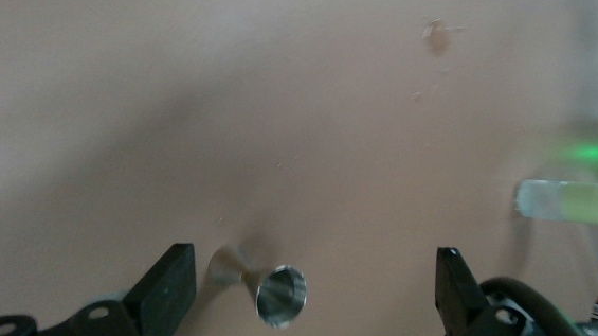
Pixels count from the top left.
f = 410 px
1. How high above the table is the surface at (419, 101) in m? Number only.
0.000
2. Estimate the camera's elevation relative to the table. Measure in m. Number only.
0.420
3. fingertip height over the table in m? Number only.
0.280
